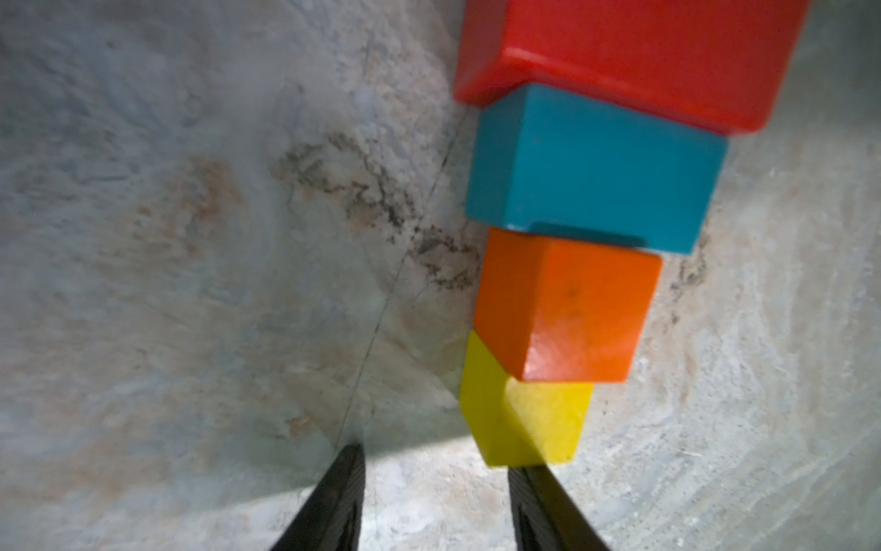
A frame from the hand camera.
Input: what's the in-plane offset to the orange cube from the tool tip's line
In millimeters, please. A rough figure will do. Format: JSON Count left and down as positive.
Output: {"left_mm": -27, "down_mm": -55}
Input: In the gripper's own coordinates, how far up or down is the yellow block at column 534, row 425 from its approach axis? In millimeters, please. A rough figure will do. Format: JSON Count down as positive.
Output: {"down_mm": -25}
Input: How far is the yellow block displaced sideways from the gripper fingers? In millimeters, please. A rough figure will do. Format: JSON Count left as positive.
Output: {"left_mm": -24}
